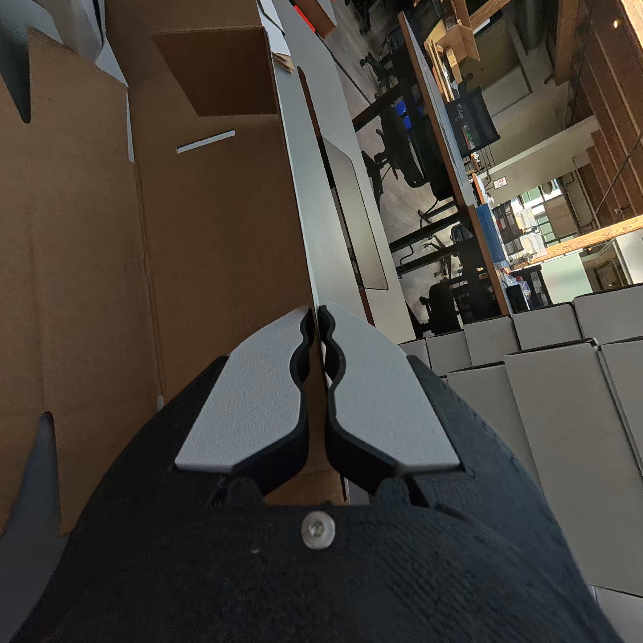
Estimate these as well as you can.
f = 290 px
Give the depth of the surface at (604, 583) relative to the camera. Round it.
approximately 18 centimetres

Distance of the surface at (386, 62) relative to the surface at (3, 345)? Round it.
approximately 599 centimetres

Is the surface at (3, 345) or is the surface at (630, 569) the farther one from the camera?
the surface at (630, 569)

camera to the surface at (597, 450) distance pls
Round it.
approximately 19 centimetres

